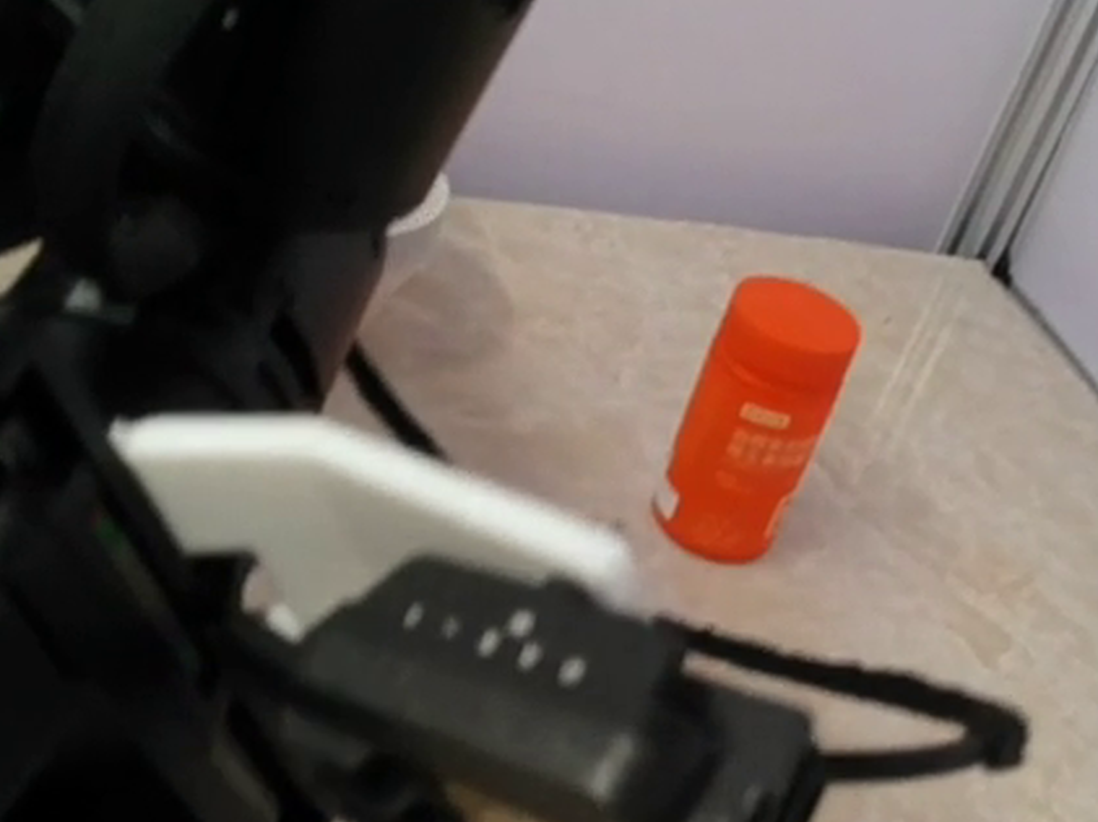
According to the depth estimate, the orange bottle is 479 mm from the camera.
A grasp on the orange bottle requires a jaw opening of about 50 mm.
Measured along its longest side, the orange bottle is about 113 mm.
